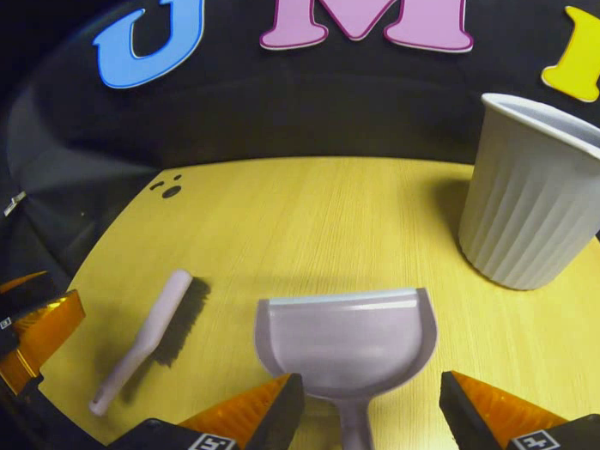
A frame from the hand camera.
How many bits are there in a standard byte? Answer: Eight bits
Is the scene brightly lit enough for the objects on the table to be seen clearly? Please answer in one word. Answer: Yes
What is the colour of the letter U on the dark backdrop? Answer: The letter U is blue.
camera to the bin at (541, 191) distance pls
Measure in mm. Answer in JSON. Answer: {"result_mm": 188}
How far into the scene is the dustpan at (345, 343), counting from the camera in mm? Answer in JSON. Answer: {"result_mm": 276}
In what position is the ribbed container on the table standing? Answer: Upright
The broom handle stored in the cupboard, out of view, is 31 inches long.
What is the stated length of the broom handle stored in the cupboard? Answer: 31 inches
